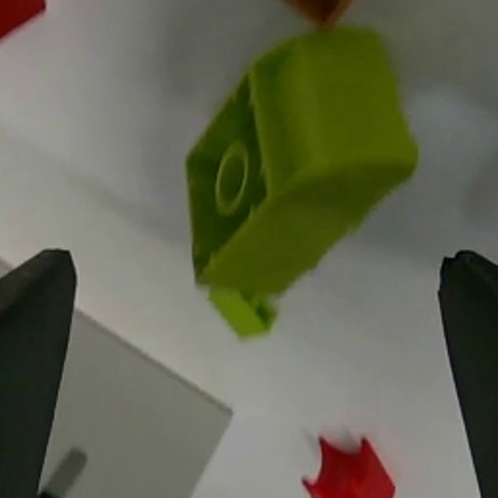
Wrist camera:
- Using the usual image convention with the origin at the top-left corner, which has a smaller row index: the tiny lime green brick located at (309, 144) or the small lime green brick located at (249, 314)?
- The tiny lime green brick
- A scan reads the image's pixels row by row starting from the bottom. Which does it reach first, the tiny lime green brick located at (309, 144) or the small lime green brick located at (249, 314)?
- The small lime green brick
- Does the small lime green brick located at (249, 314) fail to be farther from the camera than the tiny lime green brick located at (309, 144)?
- No
